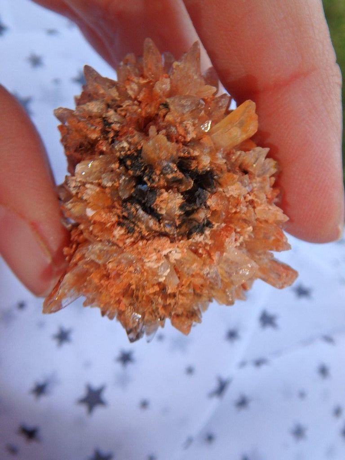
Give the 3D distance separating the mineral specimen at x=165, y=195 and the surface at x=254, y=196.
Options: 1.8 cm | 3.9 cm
1.8 cm
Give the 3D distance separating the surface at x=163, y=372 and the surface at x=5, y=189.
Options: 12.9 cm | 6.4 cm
6.4 cm
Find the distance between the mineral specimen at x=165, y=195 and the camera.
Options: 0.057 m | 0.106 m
0.106 m
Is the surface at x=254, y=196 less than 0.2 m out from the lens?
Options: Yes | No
Yes
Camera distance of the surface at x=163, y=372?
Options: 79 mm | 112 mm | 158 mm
158 mm
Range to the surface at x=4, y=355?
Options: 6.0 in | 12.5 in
6.0 in
